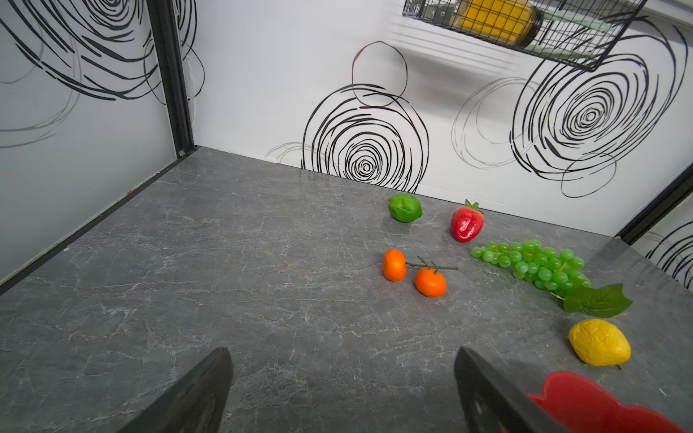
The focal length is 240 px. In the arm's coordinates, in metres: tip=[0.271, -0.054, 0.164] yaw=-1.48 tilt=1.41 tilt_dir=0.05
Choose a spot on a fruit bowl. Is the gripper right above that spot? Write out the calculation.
Fruit bowl: pixel (578, 403)
Going straight down, the gripper lands: below the image
Offset right in the image ~ 0.266 m
Offset up in the image ~ 0.042 m
Image right, in the arm's axes = (cos(yaw), sin(yaw)) = (cos(-1.48), sin(-1.48)) = (0.091, -0.996)
Image up, in the arm's axes = (-sin(yaw), cos(yaw)) = (0.996, 0.091)
Move = offset right * image right + offset up * image up = 0.266 * (0.091, -0.996) + 0.042 * (0.996, 0.091) = (0.066, -0.261) m
New position = tip + move = (0.271, -0.054) + (0.066, -0.261) = (0.337, -0.315) m
Distance to move = sqrt(0.066**2 + (-0.261)**2) = 0.269 m
Lined up (within 0.02 m)? 0.269 >= 0.02, so no
